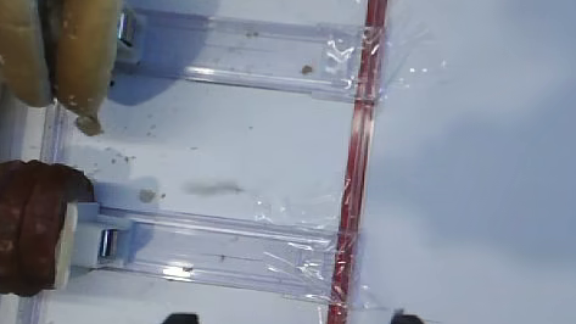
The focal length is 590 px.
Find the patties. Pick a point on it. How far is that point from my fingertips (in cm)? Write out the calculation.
Where the fingertips would meet: at (293, 317), depth ≈ 12.2 cm
Patties: at (18, 228), depth ≈ 26.7 cm
Forward = object depth - fingertip depth = 26.7 - 12.2 = 14.5 cm
Right of the fingertips ≈ -12.3 cm
Down from the fingertips ≈ -1.1 cm
Total distance = sqrt(forward^2 + right^2 + down^2) = sqrt(14.5^2 + (-12.3)^2 + (-1.1)^2) = 19.0 cm
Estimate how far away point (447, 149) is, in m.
0.31
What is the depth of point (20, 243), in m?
0.27
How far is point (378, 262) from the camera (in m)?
0.31
